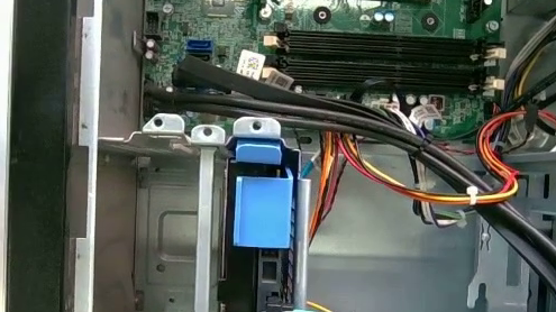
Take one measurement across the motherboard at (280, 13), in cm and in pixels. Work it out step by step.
Real span ~ 24.3 cm
Edges: (147, 6), (499, 27)
Span in pixels = sqrt((499 - 147)**2 + (27 - 6)**2) = 353 px
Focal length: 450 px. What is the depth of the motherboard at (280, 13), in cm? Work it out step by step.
Depth = focal length * real span / span in pixels = 450 * 24.3 / 353 = 31.0 cm
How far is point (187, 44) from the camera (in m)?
0.295
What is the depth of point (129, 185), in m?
0.294
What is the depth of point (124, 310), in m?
0.280
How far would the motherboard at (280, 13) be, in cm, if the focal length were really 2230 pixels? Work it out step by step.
Depth = focal length * real span / span in pixels = 2230 * 24.3 / 353 = 153.5 cm
